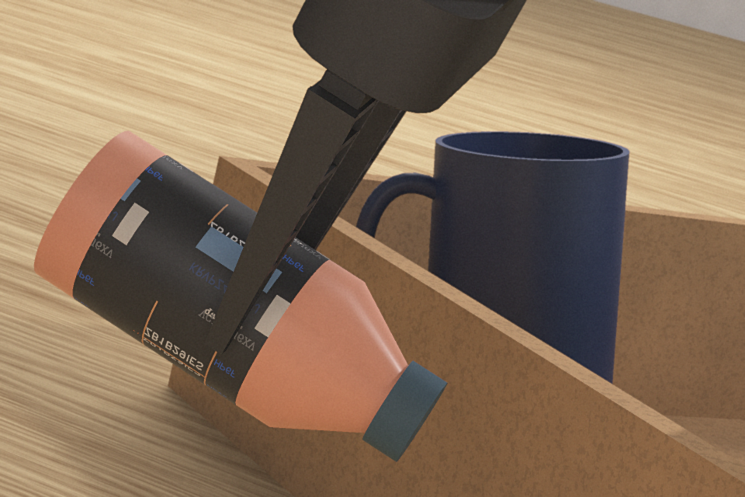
Out of point (730,434) and the bottle near (178,277), the one further from the camera is point (730,434).
The range from the camera to point (419,98) is 578 mm.
Of the mug near (527,232) and point (111,276), nearest the camera position is point (111,276).
The distance from the camera to point (523,74) is 2634 mm.
The camera's distance to point (513,489) comes out to 790 mm.
Point (681,276) sits 1168 mm from the camera.
The camera is separated from point (579,95) by 2561 mm.
